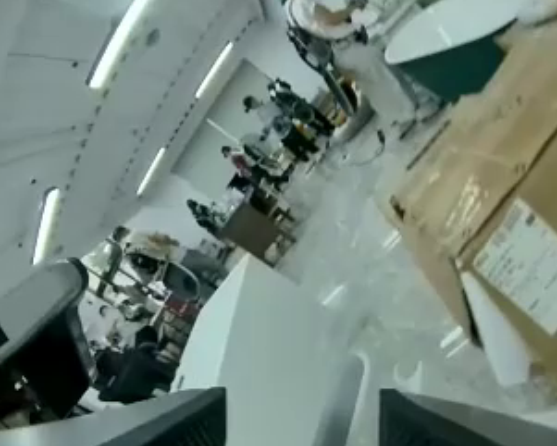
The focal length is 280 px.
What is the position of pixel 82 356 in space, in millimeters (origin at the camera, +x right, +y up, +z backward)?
(-152, -97, -177)

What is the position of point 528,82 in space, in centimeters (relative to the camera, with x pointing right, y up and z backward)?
(38.3, 23.4, -32.5)

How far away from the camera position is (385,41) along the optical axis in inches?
77.63

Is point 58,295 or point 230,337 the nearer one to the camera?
point 58,295

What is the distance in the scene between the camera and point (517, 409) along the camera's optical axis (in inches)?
20.15

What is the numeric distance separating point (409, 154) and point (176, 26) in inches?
132.54

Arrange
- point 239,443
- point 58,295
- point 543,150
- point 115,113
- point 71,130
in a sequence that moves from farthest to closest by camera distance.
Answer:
point 115,113, point 71,130, point 239,443, point 543,150, point 58,295

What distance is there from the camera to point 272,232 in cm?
300.5

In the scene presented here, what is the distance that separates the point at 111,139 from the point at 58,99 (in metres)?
1.540

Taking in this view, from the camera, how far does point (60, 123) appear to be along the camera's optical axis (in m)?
2.542

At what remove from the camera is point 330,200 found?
2915mm

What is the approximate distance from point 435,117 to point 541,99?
2.114 m

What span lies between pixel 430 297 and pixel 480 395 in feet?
1.571

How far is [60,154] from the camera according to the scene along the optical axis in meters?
2.859

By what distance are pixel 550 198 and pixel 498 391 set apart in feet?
2.368

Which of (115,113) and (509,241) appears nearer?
(509,241)

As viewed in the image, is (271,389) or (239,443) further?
(271,389)

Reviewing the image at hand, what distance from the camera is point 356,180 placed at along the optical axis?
2.643m

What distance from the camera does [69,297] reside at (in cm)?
15.6

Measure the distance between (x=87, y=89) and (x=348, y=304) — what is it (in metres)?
3.332

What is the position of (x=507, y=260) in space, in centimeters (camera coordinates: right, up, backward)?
(27.1, -3.8, -26.9)

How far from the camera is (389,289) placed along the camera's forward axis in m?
1.324

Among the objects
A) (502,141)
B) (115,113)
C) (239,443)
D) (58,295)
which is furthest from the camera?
(115,113)
